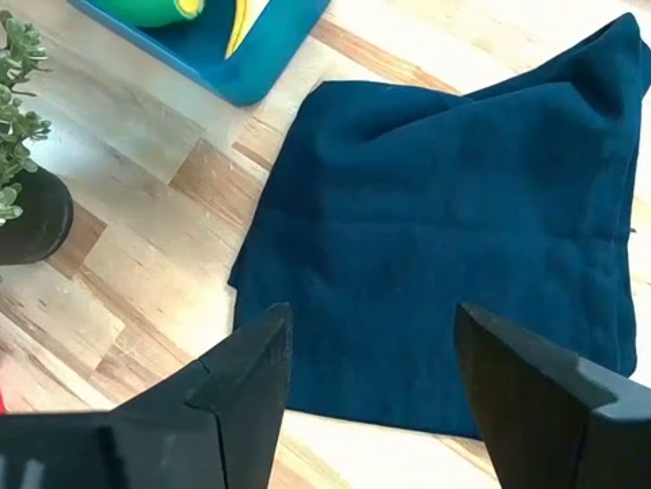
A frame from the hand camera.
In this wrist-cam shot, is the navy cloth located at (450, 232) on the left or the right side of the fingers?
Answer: right
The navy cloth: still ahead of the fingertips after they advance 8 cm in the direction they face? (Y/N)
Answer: Y
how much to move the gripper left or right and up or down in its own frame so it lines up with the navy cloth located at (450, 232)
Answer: right by 5.5 cm, down by 2.7 cm
